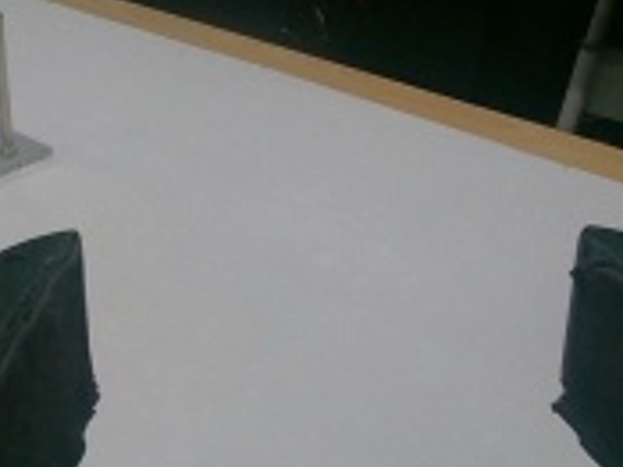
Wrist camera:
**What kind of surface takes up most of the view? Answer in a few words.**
A plain white tabletop

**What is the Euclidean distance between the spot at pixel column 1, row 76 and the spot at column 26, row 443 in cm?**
30.5cm.

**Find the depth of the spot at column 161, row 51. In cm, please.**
51.9cm.

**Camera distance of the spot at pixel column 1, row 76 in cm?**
34.0cm.

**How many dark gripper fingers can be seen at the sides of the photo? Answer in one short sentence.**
There are two dark gripper fingers, one on each side.

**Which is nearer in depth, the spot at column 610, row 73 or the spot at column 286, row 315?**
The spot at column 286, row 315.

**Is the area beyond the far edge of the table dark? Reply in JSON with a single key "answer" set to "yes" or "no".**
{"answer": "yes"}

